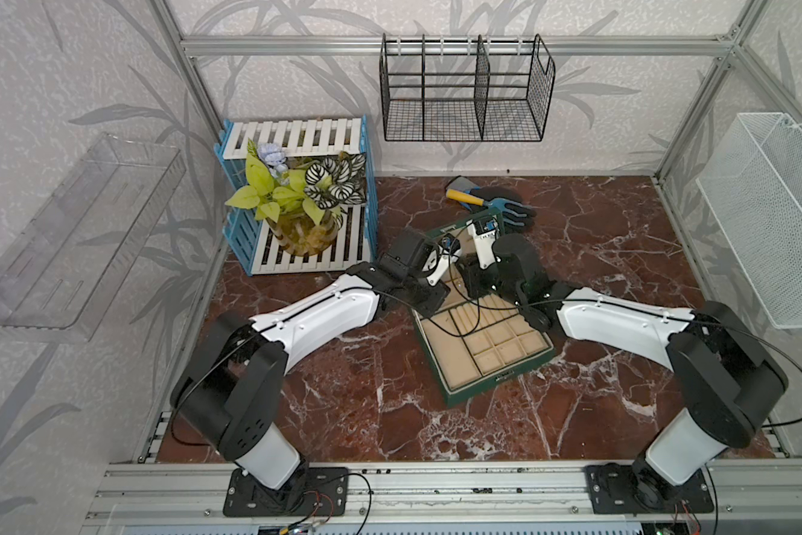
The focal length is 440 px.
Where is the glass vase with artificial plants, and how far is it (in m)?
(302, 201), 0.851 m
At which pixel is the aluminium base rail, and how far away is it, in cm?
(398, 517), 73.4 cm
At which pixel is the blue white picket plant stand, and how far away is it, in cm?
(252, 240), 105.8 cm
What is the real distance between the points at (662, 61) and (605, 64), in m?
0.129
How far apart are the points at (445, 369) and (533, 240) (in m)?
0.411
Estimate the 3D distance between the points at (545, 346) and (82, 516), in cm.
83.9
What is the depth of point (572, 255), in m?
1.071
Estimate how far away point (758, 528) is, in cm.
72.5
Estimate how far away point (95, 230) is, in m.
0.755
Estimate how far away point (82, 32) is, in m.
0.724
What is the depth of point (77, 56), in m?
0.713
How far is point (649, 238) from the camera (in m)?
1.095
